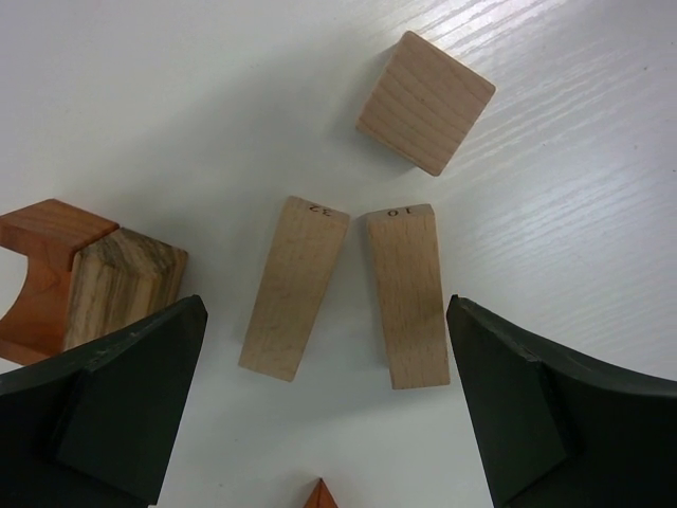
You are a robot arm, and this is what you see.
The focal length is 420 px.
- Consider two statements: the pale cube at [426, 103] is to the right of the reddish-brown arch, and the pale cube at [426, 103] is to the left of the reddish-brown arch. Which statement fails, the first claim or the second claim?
- the second claim
- If a tool sits on the right side of the reddish-brown arch in the camera's view and pushes it sideways, will the reddish-brown arch move away from the gripper?
- yes
- Suppose the pale cube at [426, 103] is moved to where the streaked tan block at [123, 287] now sits. Which way does it go in the image, left or right?
- left
- If the picture were mirrored top-to-bottom, would the pale cube at [426, 103] then sit nearer the bottom edge than the streaked tan block at [123, 287]?
- yes
- If the gripper must move toward the streaked tan block at [123, 287], should it shift right or left in the camera image?
- left
